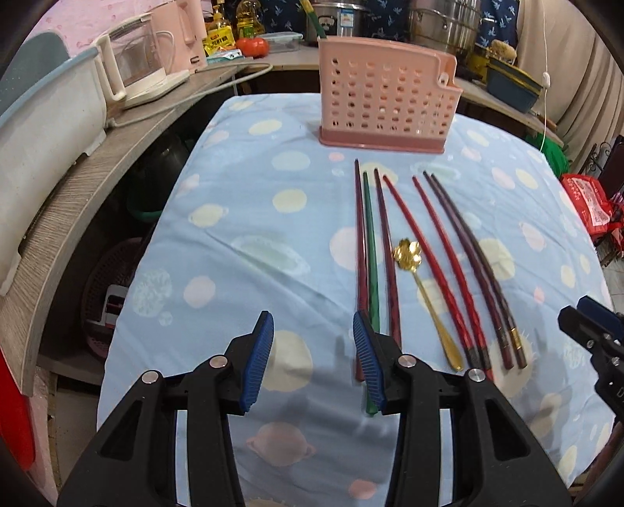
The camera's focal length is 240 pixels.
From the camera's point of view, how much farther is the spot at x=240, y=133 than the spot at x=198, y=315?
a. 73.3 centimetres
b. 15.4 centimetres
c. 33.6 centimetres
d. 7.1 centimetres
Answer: b. 15.4 centimetres
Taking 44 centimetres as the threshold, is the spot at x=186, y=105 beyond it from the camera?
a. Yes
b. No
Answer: b. No
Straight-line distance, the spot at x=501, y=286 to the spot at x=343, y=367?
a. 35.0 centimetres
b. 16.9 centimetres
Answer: b. 16.9 centimetres
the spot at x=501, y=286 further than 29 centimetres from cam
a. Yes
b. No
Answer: b. No
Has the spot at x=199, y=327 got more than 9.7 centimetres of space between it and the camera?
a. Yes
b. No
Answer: a. Yes
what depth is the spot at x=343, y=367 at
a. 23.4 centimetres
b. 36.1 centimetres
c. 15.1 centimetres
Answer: c. 15.1 centimetres
